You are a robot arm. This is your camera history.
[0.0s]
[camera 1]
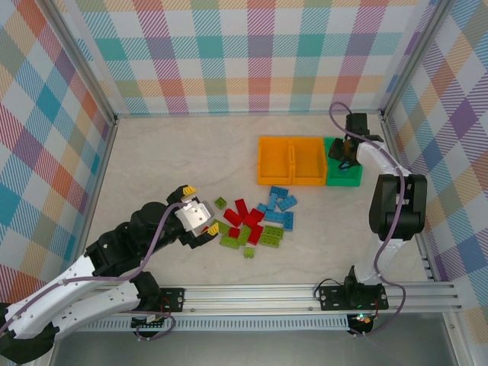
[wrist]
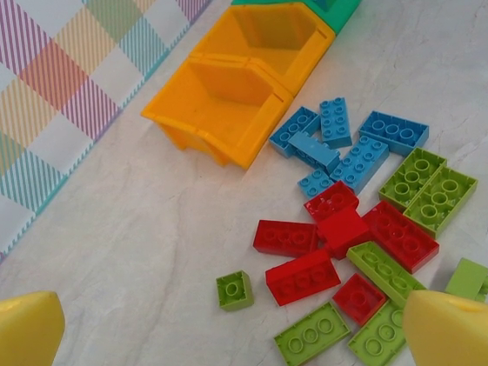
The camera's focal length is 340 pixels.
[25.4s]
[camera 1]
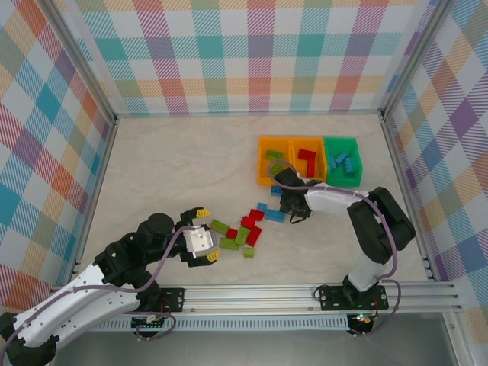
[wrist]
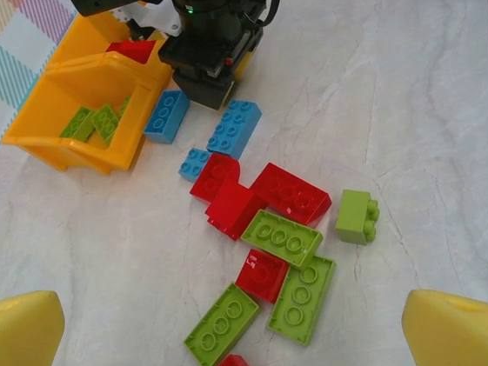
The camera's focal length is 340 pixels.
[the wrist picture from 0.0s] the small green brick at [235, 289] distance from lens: 36.4 cm
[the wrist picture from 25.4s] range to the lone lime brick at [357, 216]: 24.7 cm
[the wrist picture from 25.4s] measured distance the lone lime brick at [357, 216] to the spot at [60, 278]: 32.9 cm
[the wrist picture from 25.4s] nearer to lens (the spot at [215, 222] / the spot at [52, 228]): the spot at [215, 222]
